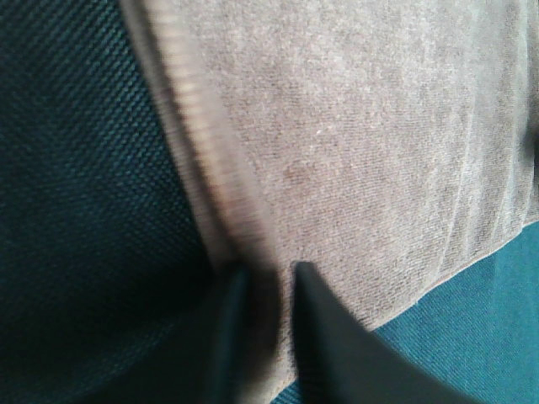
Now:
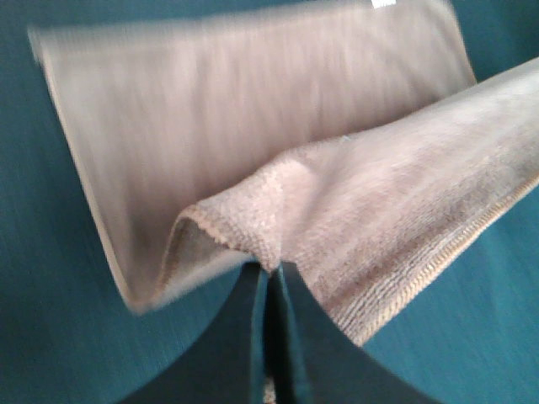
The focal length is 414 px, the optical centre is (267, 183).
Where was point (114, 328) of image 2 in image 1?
out of view
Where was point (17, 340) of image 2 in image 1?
out of view
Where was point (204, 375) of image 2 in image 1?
on the gripper
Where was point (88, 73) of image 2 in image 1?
out of view
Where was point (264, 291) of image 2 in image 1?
on the gripper
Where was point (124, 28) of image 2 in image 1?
out of view
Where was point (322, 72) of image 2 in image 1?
out of view
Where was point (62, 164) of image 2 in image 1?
out of view
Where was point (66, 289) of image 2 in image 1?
out of view
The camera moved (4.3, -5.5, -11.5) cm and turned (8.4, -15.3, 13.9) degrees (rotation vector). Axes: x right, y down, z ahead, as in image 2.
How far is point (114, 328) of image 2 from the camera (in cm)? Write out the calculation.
In image 1: out of view, so can't triangulate
Depth ~ 21.5 cm
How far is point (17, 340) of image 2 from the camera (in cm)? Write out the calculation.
In image 1: out of view, so can't triangulate
Depth ~ 19.8 cm
